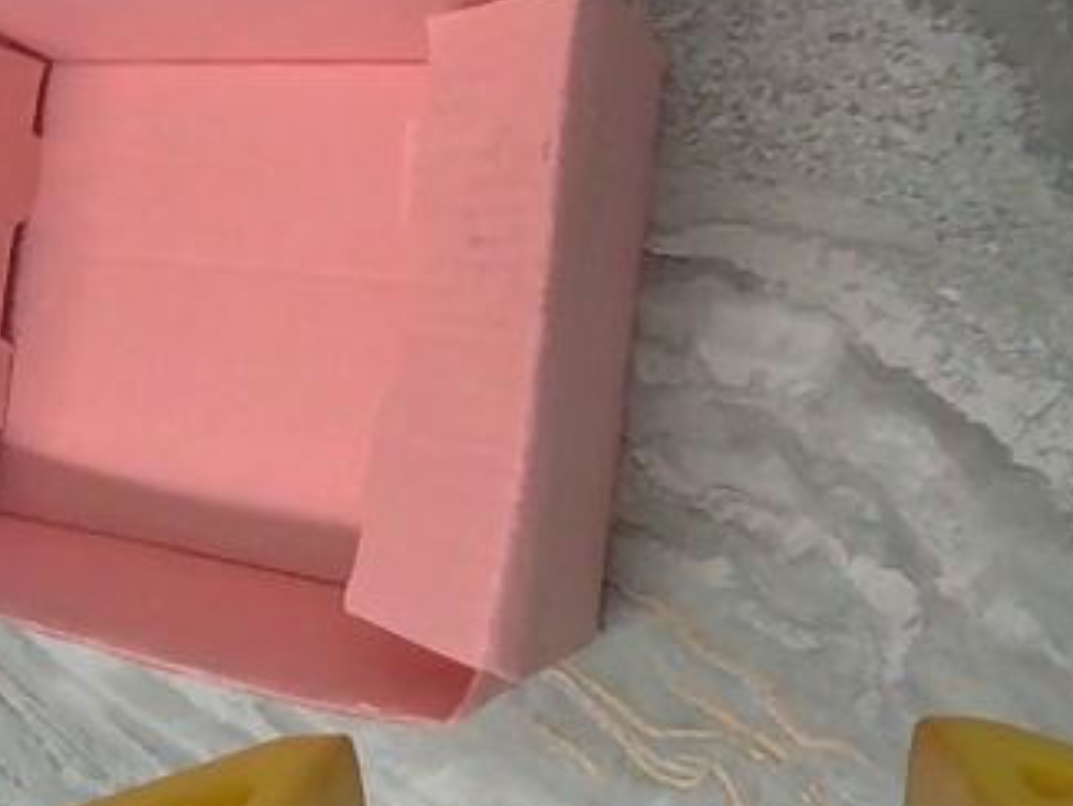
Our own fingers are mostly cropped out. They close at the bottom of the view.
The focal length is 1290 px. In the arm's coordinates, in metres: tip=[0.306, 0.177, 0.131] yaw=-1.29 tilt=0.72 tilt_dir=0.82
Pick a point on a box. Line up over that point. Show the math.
Box: pixel (222, 335)
Where the gripper would land: (945, 641)
Gap right in the image ≈ -0.139 m
Gap up in the image ≈ 0.057 m
Image right, in the arm's axes = (cos(yaw), sin(yaw)) = (cos(-1.29), sin(-1.29)) = (0.277, -0.961)
Image up, in the arm's axes = (-sin(yaw), cos(yaw)) = (0.961, 0.277)
Move = gap right × image right + gap up × image up = -0.139 × (0.277, -0.961) + 0.057 × (0.961, 0.277) = (0.016, 0.149) m
Target = tip + move = (0.306, 0.177) + (0.016, 0.149) = (0.322, 0.326) m
Distance to move = √(0.016² + 0.149²) = 0.150 m
Lined up already (within 0.02 m)? 0.150 ≥ 0.02, so no
